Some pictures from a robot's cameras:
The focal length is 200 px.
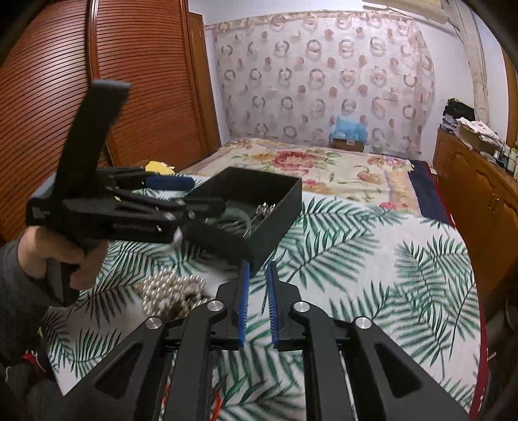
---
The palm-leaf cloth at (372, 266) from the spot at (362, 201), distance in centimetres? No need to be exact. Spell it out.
sixty-five centimetres

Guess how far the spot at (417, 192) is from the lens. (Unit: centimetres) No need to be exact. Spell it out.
seventy-seven centimetres

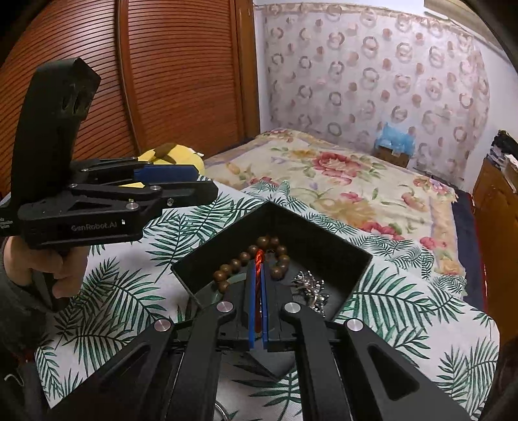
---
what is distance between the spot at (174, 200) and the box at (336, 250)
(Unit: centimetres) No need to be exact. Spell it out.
fourteen centimetres

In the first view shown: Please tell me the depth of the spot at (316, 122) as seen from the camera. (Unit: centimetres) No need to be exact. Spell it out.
one hundred eighty-one centimetres

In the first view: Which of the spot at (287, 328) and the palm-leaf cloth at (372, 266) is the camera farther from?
the palm-leaf cloth at (372, 266)

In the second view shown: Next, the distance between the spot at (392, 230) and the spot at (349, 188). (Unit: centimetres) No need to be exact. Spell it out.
twenty-nine centimetres

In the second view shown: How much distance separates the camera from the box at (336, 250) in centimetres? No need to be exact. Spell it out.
seventeen centimetres

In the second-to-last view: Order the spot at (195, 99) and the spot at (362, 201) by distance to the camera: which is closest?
the spot at (362, 201)

